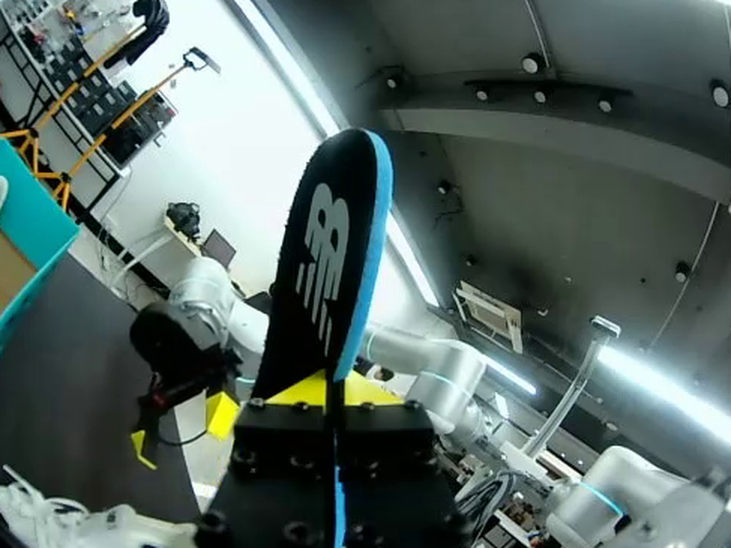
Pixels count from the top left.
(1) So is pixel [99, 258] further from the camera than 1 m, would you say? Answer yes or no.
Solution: yes
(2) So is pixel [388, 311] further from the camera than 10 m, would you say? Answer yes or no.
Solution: no
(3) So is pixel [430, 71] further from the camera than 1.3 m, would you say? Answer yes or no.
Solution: yes
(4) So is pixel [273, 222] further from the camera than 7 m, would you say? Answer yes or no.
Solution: no
